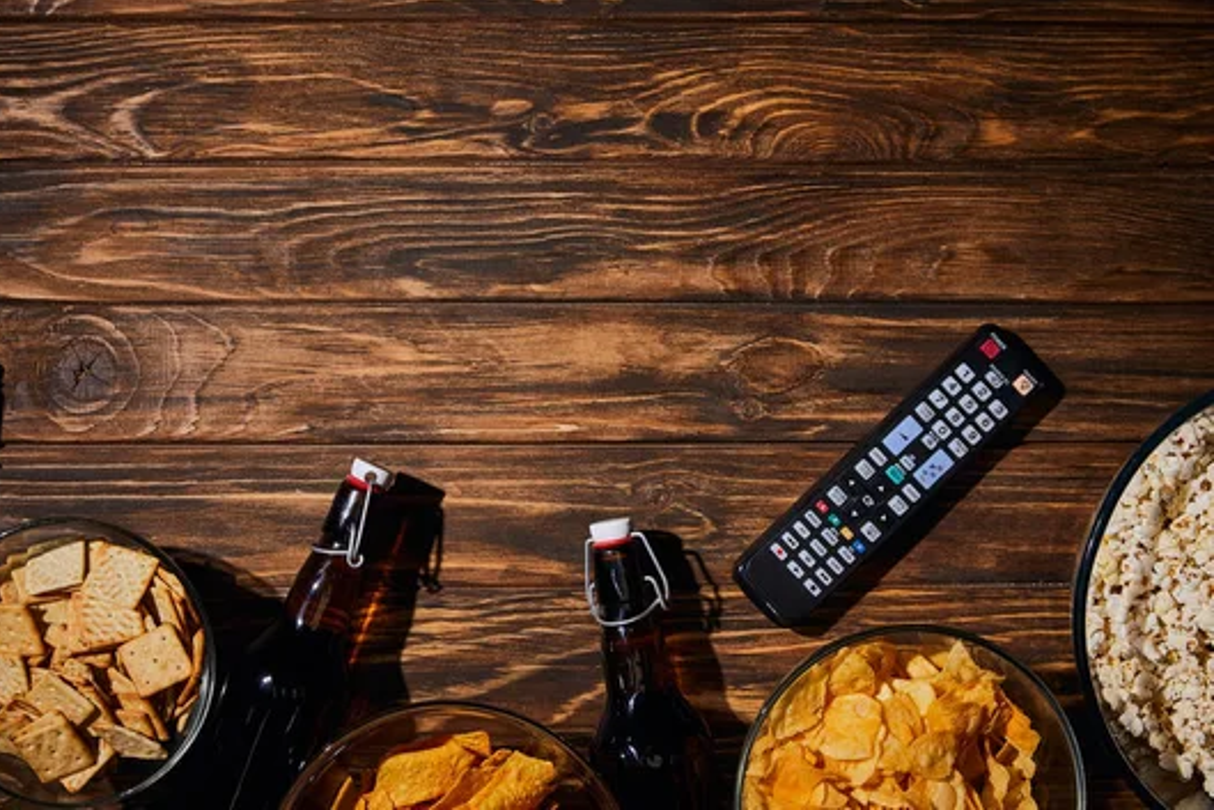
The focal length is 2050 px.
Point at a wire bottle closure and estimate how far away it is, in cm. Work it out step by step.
Pixel: (359, 528)
Endpoints: (345, 558), (375, 473)
Size in pixels = √((375 - 345)² + (558 - 473)²) = 90 px
Real size ≈ 4.9 cm
Distance from the camera = focal length · real size / size in pixels = 2050 · 4.9 / 90 = 111.6 cm
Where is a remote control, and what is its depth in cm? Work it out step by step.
Pixel: (893, 473)
Endpoints: (756, 602), (1031, 349)
Size in pixels = √((1031 - 756)² + (602 - 349)²) = 374 px
Real size ≈ 21.2 cm
Distance from the camera = focal length · real size / size in pixels = 2050 · 21.2 / 374 = 116.2 cm
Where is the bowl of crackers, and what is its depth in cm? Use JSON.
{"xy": [69, 664], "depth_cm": 109.8}
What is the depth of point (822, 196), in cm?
120.6
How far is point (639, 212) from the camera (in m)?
1.201
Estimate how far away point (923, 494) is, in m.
1.164
